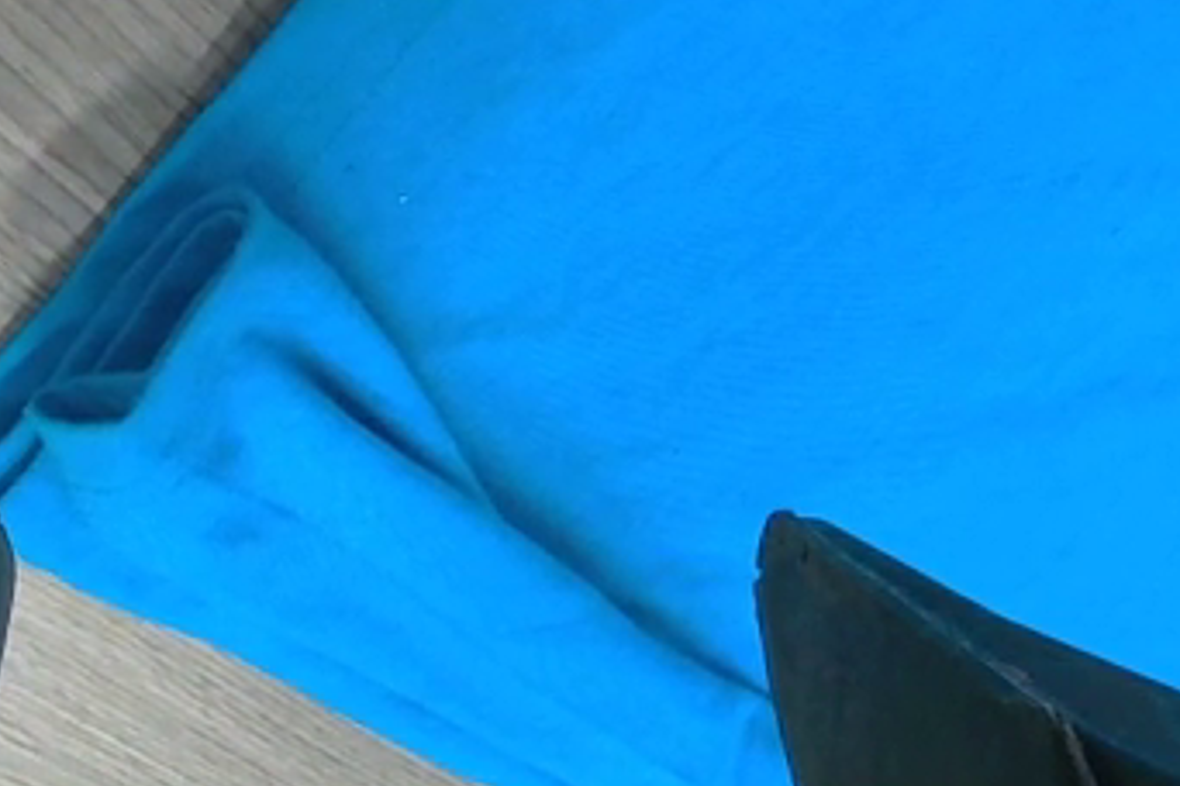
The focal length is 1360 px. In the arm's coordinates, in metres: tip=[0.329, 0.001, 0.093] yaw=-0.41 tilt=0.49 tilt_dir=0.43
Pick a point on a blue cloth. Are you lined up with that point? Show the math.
Blue cloth: at (909, 87)
Where the gripper would land: (236, 289)
Gap right in the image ≈ 0.127 m
Gap up in the image ≈ 0.014 m
Image right, in the arm's axes = (cos(yaw), sin(yaw)) = (cos(-0.41), sin(-0.41)) = (0.917, -0.399)
Image up, in the arm's axes = (-sin(yaw), cos(yaw)) = (0.399, 0.917)
Move = gap right × image right + gap up × image up = 0.127 × (0.917, -0.399) + 0.014 × (0.399, 0.917) = (0.122, -0.038) m
Goal = tip + move = (0.329, 0.001) + (0.122, -0.038) = (0.451, -0.037) m
Distance to move = √(0.122² + (-0.038)²) = 0.128 m
Lined up (within 0.02 m)? 0.128 ≥ 0.02, so no
